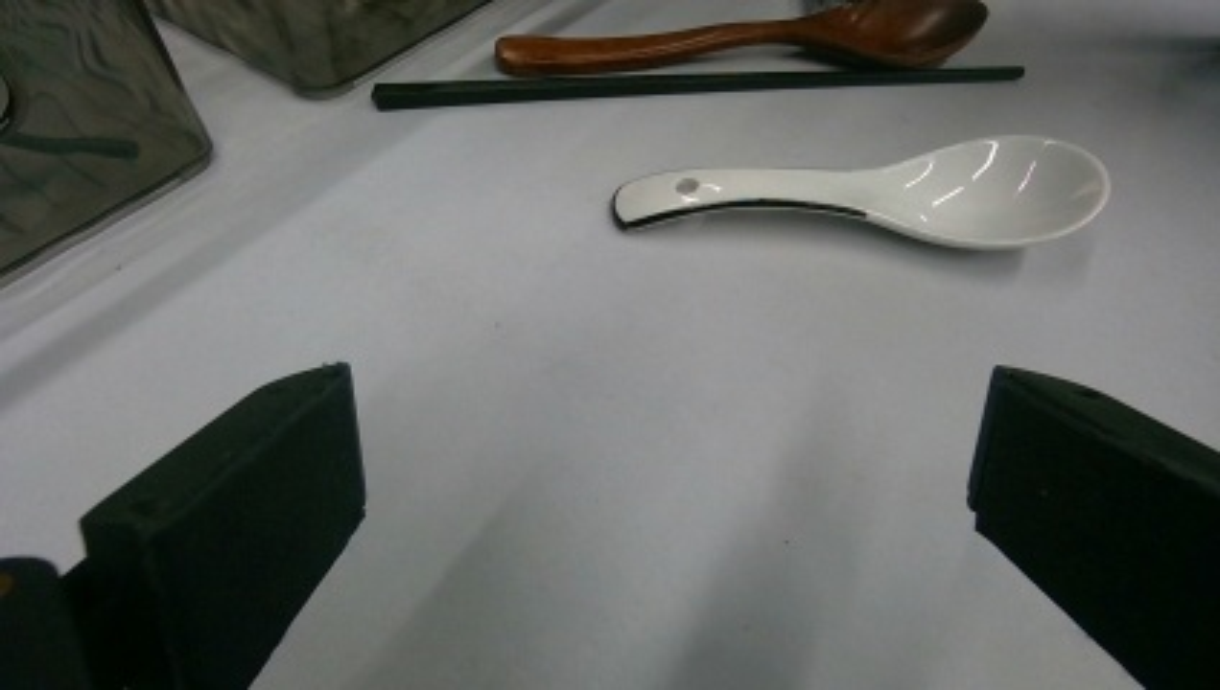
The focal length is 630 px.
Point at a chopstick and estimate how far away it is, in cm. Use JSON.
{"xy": [412, 93], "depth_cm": 19.3}
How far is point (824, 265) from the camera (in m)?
0.17
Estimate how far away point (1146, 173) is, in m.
0.21
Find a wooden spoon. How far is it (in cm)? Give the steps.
Pixel: (876, 33)
Edge pixels: (498, 41), (973, 33)
Span in pixels = sqrt((973 - 498)**2 + (41 - 33)**2) = 475 px
Real span ~ 17.0 cm
Distance = focal length * real span / span in pixels = 630 * 17.0 / 475 = 22.5 cm
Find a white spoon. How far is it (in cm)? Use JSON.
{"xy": [1002, 194], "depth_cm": 17.9}
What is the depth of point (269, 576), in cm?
6.5
